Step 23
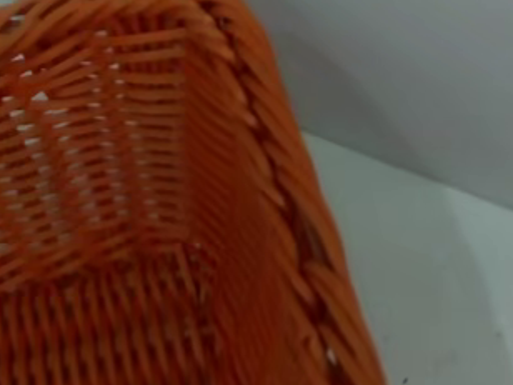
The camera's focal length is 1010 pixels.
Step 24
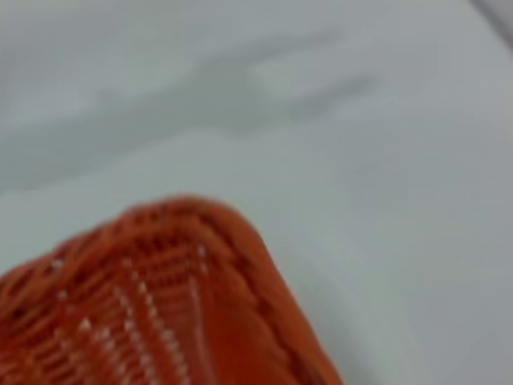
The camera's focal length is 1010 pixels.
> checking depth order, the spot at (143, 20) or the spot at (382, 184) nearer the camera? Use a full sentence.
Comparing the spot at (143, 20) and the spot at (382, 184), the smaller distance from the camera belongs to the spot at (382, 184).
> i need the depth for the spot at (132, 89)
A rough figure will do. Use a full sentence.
Along the camera's viewing axis, the spot at (132, 89) is 25 inches out.
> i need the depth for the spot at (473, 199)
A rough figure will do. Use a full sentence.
Judging by eye, the spot at (473, 199) is 20 inches from the camera.
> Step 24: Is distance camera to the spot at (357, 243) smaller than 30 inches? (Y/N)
Y.
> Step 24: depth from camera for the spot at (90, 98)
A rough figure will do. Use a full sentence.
The camera is separated from the spot at (90, 98) by 25 inches.
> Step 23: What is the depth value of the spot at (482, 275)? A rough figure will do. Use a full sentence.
The estimated depth of the spot at (482, 275) from the camera is 12 inches.
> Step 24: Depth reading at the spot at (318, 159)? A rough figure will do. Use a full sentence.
From the lens, the spot at (318, 159) is about 22 inches away.
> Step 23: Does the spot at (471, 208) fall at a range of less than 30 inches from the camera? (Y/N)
Y.
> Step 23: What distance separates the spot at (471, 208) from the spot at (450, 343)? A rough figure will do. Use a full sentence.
In the real scene, the spot at (471, 208) and the spot at (450, 343) are separated by 2 inches, point to point.
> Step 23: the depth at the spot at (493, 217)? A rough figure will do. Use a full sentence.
The spot at (493, 217) is at a depth of 12 inches.
